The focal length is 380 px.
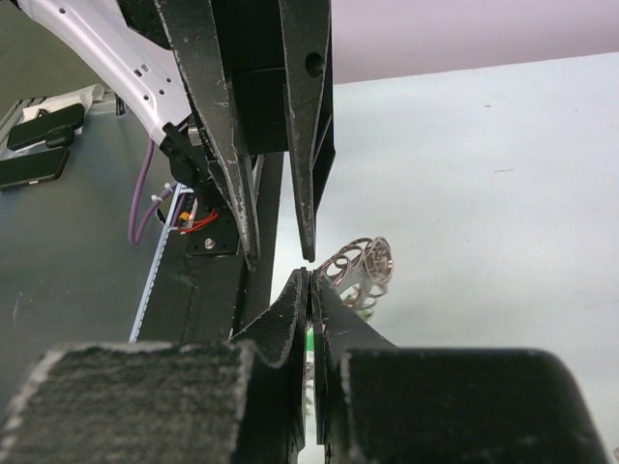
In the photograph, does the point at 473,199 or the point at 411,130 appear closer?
the point at 473,199

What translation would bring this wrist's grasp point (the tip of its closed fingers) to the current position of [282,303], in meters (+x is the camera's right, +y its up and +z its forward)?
(-0.008, -0.003, -0.043)

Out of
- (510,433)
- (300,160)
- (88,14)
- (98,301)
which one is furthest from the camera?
(98,301)

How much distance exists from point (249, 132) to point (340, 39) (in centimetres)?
55.7

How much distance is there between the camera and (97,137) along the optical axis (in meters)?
0.713

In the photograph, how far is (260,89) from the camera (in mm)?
188

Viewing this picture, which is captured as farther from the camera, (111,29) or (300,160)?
(111,29)

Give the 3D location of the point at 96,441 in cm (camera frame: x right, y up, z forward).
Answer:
(-1.7, -1.6, 3.0)

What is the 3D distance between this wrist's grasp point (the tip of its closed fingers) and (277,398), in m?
0.100

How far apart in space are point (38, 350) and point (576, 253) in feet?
2.189

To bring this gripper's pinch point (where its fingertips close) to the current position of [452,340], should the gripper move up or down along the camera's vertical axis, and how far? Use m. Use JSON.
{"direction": "down", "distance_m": 0.098}

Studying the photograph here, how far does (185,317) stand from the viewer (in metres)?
0.460

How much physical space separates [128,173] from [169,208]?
0.132 m

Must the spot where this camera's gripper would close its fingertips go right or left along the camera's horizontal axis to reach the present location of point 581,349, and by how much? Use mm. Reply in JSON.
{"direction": "right", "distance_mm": 273}

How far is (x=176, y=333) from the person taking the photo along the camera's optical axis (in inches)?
17.64

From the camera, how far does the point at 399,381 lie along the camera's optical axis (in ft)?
0.106

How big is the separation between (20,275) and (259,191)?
1.208 ft

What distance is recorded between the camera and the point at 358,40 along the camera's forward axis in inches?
26.50

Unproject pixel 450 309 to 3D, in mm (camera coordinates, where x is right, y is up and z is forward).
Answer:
(153, -85, 424)

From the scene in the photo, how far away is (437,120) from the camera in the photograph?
600mm

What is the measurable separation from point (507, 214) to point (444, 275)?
124mm

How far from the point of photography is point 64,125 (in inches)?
28.79

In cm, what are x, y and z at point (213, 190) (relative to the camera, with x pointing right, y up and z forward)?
(-13.6, 5.8, 50.9)

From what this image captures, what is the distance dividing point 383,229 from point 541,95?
0.362 meters

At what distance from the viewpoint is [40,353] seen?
46.6 centimetres

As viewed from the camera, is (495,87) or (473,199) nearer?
(473,199)

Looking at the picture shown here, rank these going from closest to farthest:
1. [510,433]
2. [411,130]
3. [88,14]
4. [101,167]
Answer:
1. [510,433]
2. [88,14]
3. [411,130]
4. [101,167]
